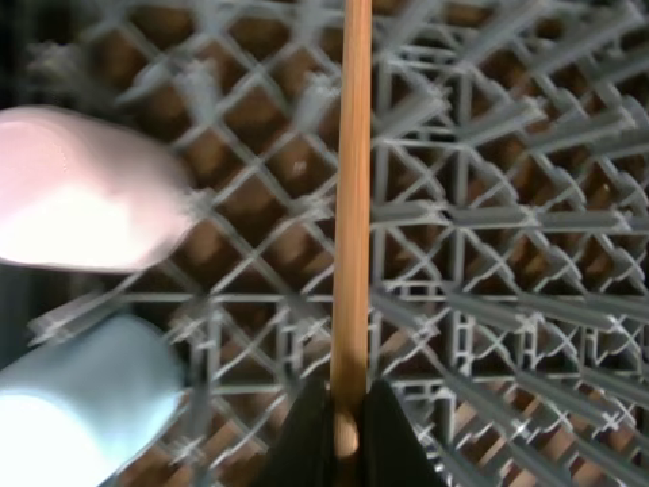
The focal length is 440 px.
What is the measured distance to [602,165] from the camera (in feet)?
1.005

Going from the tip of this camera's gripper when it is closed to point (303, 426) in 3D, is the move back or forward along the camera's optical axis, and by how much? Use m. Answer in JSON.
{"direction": "back", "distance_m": 0.024}

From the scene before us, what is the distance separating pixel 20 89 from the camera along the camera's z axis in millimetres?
240

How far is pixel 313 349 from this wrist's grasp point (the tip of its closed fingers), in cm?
18.2

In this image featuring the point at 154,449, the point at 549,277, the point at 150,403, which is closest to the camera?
the point at 150,403

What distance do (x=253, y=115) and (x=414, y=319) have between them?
15.8 cm

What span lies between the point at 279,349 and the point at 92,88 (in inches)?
7.21

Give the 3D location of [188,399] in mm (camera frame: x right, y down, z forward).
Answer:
(-79, 91, 257)

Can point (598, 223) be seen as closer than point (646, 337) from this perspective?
Yes

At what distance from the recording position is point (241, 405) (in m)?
0.270

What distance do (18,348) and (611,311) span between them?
35.5 centimetres

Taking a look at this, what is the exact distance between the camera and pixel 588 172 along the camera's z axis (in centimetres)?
30.5

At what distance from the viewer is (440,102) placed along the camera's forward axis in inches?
8.09

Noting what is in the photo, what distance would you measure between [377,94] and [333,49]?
1.54 inches

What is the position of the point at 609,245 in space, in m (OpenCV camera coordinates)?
(0.201, 0.001, 0.302)

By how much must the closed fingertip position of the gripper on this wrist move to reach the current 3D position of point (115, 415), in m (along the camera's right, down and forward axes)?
(-0.089, 0.036, 0.087)

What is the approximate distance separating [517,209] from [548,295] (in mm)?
100

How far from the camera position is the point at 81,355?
0.191m

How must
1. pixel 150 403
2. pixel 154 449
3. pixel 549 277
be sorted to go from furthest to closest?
pixel 549 277 > pixel 154 449 > pixel 150 403

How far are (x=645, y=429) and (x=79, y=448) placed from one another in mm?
373

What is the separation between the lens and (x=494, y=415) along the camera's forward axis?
22.8 cm

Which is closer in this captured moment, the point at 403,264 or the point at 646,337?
the point at 403,264

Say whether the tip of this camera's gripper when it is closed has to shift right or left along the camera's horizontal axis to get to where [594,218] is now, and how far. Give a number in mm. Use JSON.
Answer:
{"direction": "right", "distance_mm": 144}

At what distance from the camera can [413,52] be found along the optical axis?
10.88 inches

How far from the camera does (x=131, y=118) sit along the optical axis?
0.849ft

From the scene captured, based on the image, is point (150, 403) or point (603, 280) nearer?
point (150, 403)

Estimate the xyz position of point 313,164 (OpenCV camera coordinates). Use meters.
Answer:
(-0.007, -0.050, 0.281)
